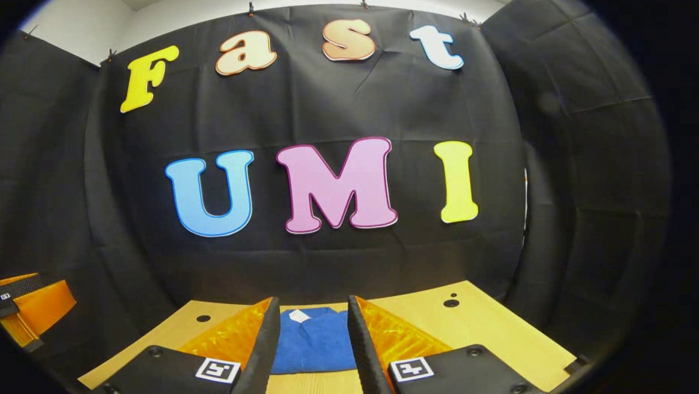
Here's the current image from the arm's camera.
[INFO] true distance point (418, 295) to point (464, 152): 0.590 m
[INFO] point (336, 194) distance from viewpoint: 0.733 m
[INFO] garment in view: Yes
